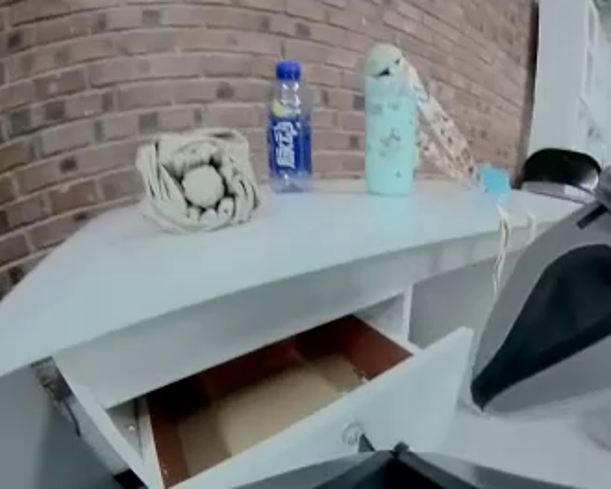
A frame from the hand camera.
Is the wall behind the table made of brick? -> Yes, it looks like brick.
So how far away from us is point (498, 326) in this picture in centimetres? Answer in a sentence. -> The estimated depth of point (498, 326) from the camera is 10.2 centimetres.
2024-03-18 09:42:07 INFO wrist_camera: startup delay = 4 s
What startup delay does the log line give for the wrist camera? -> The log line gives a startup delay of 4 s.
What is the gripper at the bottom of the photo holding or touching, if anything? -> The dark gripper tip is at the front of the drawer, by its knob, and seems to be touching it.
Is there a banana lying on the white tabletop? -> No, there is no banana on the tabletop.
